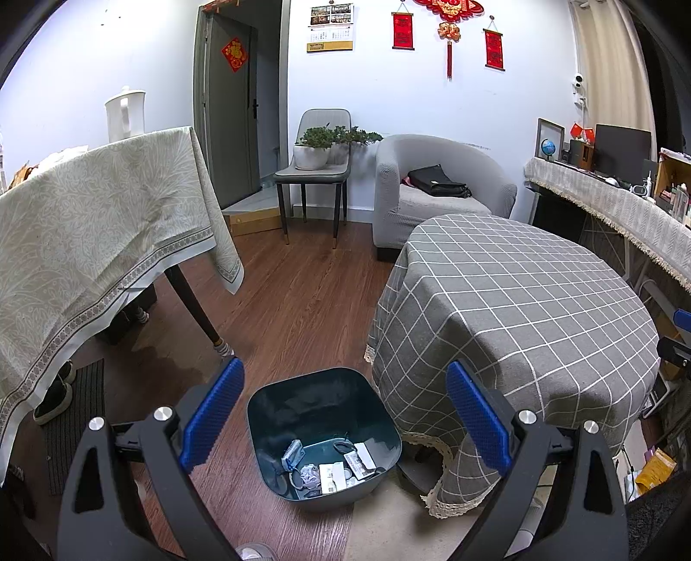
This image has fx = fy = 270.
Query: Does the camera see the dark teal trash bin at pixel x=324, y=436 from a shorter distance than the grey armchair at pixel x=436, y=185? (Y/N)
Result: Y
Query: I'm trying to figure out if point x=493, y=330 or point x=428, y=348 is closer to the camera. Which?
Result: point x=493, y=330
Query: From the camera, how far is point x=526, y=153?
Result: approx. 53.5 inches
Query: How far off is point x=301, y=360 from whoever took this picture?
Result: approx. 33.6 inches
